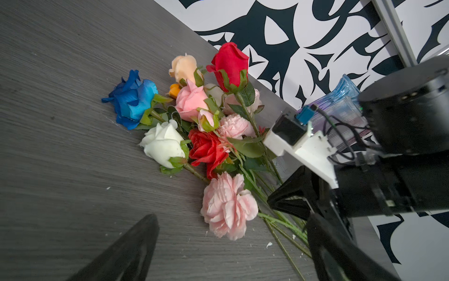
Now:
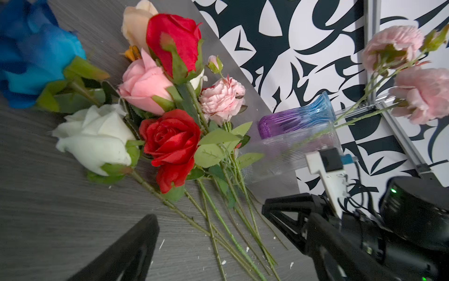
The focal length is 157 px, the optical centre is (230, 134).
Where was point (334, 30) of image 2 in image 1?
[340, 15]
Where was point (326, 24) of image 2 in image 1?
[329, 14]
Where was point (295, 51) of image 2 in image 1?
[305, 48]
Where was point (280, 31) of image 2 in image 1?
[285, 37]
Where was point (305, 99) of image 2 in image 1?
[331, 89]
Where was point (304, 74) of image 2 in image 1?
[323, 66]
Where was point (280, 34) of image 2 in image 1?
[286, 38]
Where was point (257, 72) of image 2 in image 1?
[274, 78]
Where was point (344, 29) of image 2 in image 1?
[350, 12]
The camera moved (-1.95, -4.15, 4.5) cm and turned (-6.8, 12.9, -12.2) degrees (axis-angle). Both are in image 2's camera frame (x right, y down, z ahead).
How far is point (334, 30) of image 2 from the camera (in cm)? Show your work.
Match in image 1: (340, 15)
Lens distortion: small, but non-square pixels can throw off triangulation
Depth by eye ≈ 52.6 cm
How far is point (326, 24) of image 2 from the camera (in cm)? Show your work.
Match in image 1: (329, 14)
Lens distortion: small, but non-square pixels can throw off triangulation
Depth by eye ≈ 51.2 cm
